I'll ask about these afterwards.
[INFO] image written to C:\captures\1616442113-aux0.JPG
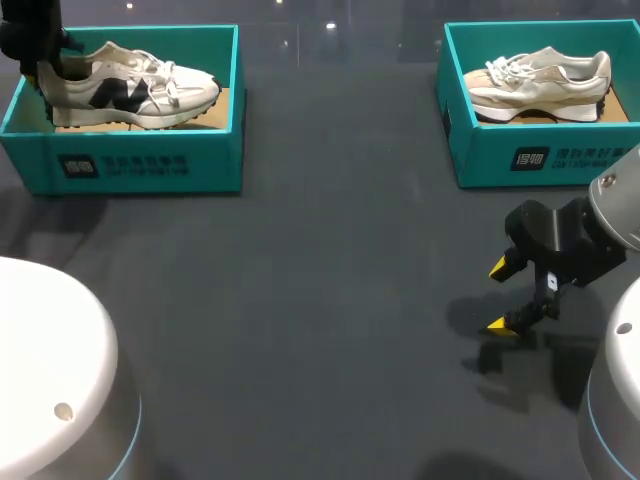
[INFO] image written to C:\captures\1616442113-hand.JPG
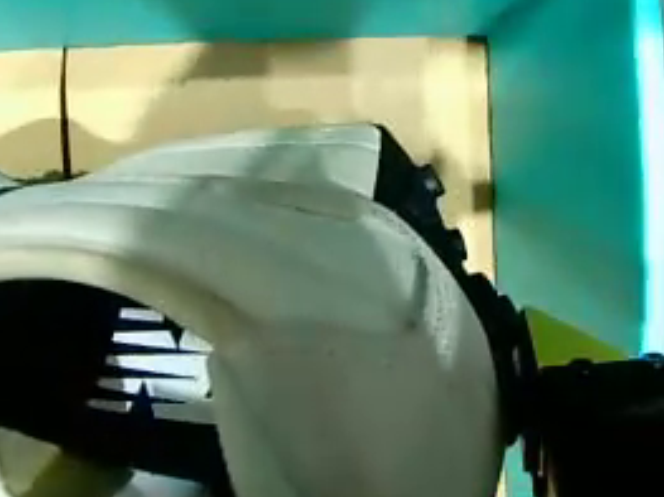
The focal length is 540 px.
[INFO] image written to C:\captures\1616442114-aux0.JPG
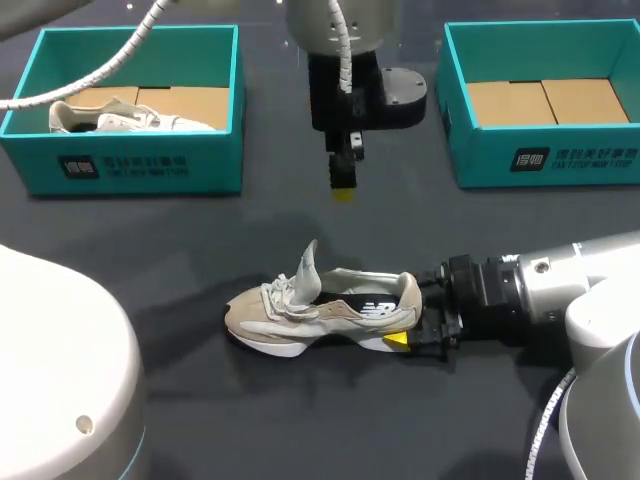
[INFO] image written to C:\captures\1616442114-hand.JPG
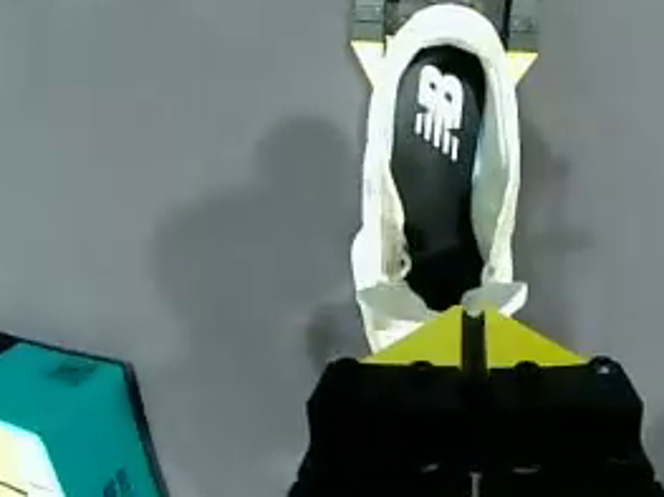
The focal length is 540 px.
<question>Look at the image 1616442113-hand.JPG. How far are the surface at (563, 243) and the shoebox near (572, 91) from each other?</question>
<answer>2.0 inches.</answer>
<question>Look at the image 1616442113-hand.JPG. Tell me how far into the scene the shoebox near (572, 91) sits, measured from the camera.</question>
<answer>5.6 inches.</answer>
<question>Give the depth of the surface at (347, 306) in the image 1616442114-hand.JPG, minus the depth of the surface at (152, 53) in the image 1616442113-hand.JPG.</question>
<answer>7.1 inches.</answer>
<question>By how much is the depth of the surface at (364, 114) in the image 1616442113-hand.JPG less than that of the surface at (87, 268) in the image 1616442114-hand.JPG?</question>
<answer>8.2 inches.</answer>
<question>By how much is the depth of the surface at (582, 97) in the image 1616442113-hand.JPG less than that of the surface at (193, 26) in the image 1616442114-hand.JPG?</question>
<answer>9.8 inches.</answer>
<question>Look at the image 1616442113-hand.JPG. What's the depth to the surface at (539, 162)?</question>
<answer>7.0 inches.</answer>
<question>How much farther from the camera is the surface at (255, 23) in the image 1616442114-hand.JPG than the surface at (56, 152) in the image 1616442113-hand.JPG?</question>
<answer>5.1 inches.</answer>
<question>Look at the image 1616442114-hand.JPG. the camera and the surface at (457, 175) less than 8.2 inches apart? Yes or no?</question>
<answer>No.</answer>
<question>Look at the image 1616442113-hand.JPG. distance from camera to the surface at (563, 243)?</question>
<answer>6.5 inches.</answer>
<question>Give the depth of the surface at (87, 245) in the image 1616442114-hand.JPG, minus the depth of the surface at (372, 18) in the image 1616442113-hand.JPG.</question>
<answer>9.5 inches.</answer>
